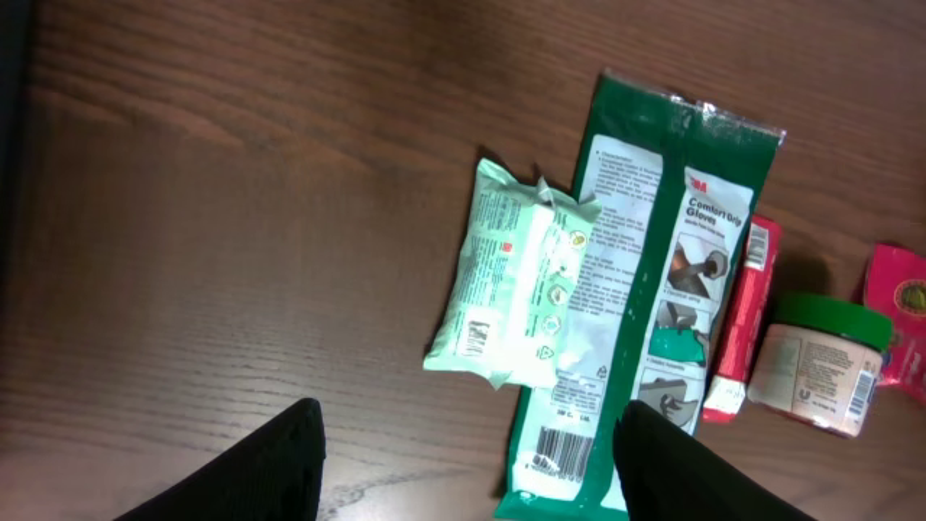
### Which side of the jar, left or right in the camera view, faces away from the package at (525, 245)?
Right.

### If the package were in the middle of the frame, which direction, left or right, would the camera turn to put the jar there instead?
Right.

